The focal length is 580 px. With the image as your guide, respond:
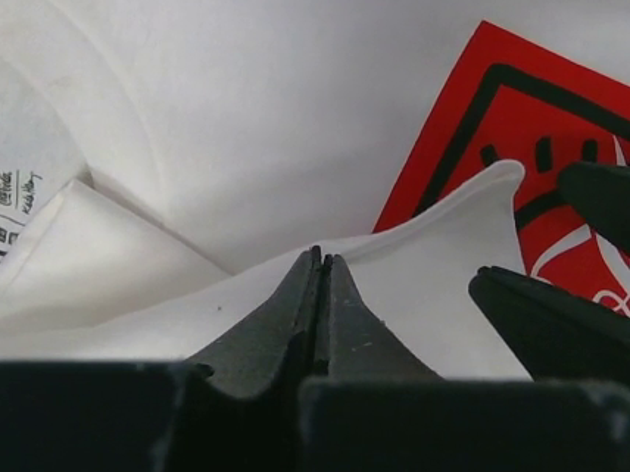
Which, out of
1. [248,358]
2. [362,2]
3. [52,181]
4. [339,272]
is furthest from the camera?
[52,181]

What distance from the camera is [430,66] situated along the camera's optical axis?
19.1 cm

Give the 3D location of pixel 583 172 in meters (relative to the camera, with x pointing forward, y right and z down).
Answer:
(0.165, 0.080, -0.019)

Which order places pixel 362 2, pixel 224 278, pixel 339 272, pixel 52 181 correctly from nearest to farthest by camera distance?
pixel 339 272
pixel 362 2
pixel 52 181
pixel 224 278

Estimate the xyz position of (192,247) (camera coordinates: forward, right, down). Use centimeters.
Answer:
(22.0, -4.6, 0.4)

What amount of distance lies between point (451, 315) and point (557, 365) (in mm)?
97

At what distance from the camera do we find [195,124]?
0.645ft

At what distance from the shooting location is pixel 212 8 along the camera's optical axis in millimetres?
179

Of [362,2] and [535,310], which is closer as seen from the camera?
[535,310]

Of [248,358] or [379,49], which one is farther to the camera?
[379,49]

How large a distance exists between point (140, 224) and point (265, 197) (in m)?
0.05

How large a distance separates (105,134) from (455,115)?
0.12m

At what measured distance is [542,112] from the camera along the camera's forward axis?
0.20m

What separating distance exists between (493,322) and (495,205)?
0.08m

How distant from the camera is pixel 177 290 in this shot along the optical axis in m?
0.22

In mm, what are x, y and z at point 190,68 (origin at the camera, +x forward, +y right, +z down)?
(187, -41, -55)

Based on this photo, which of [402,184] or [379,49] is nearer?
[379,49]

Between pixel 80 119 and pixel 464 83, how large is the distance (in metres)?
0.13

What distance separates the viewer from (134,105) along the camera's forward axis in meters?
0.19

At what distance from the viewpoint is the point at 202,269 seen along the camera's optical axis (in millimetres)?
221

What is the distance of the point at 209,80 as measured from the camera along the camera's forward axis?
0.622ft

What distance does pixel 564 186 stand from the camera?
0.17 metres

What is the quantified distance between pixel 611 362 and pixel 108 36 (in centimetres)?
16.9
